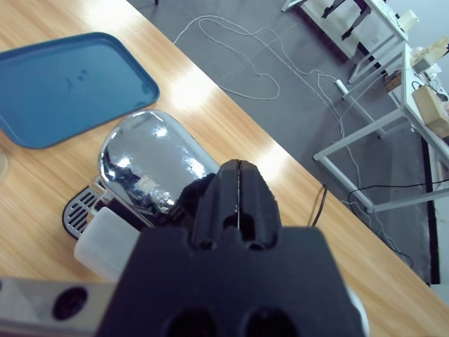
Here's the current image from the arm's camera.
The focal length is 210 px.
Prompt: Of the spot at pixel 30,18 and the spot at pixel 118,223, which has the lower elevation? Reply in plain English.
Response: The one that's lower is the spot at pixel 30,18.

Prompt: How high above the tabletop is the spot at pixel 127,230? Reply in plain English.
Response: Relative to the tabletop, the height of the spot at pixel 127,230 is 21 centimetres.

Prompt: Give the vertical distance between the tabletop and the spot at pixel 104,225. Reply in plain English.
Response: Relative to the tabletop, the height of the spot at pixel 104,225 is 21 centimetres.

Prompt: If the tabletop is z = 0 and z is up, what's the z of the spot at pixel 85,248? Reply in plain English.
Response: Relative to the tabletop, the height of the spot at pixel 85,248 is 20 centimetres.

